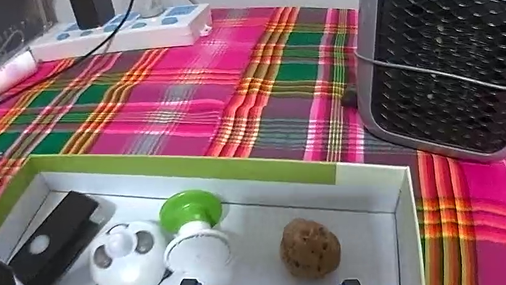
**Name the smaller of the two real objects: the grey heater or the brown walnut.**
The brown walnut.

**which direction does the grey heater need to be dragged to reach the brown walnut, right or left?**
Left.

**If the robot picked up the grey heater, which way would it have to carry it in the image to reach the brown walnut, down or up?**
Down.

